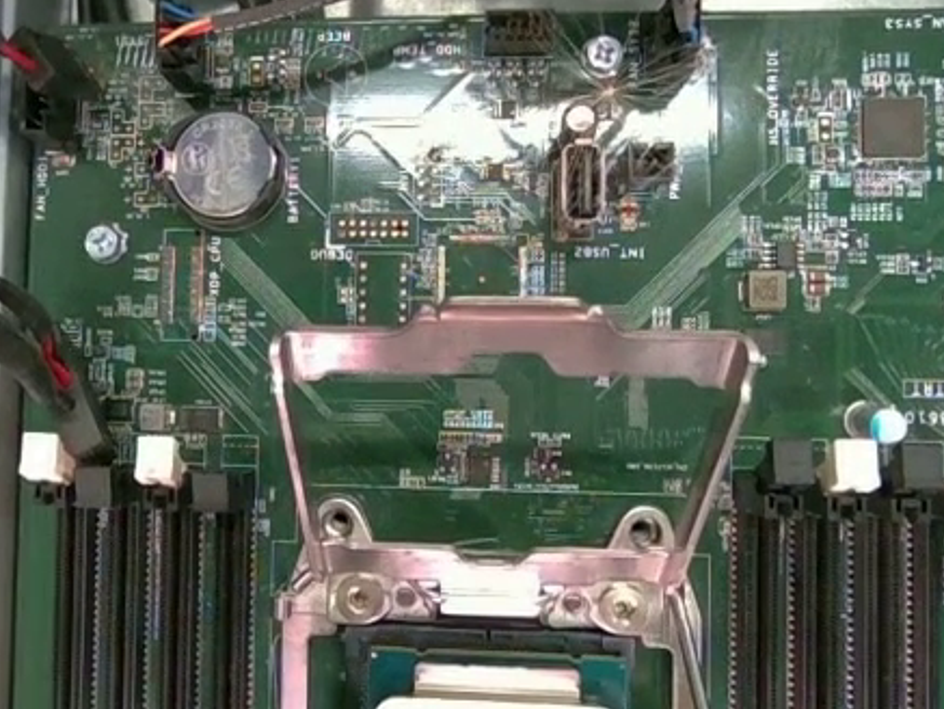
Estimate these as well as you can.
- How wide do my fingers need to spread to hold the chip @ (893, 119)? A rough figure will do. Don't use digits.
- One centimetre.
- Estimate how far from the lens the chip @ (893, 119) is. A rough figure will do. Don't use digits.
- Fifteen centimetres.
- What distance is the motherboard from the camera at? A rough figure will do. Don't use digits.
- Sixteen centimetres.
